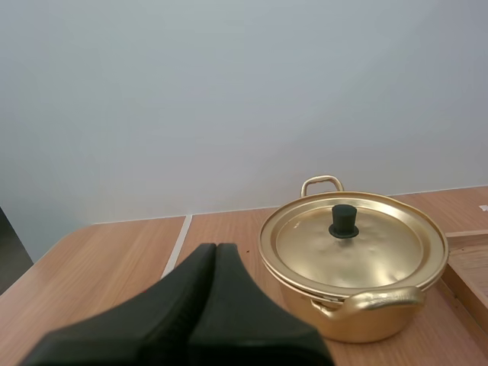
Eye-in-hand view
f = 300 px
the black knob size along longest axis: 3.1 centimetres.
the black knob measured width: 2.0 centimetres.
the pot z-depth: 25.3 centimetres.
